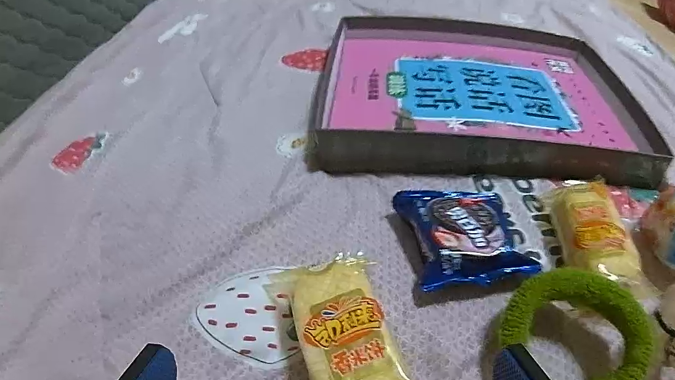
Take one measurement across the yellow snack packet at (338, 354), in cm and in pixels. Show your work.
True size ≈ 3.9 cm
Opposite edges: (306, 365), (392, 338)
Apparent size = √((392 - 306)² + (365 - 338)²) = 90 px
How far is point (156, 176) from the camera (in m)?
0.265
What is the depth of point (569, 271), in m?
0.161
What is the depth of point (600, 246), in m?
0.175
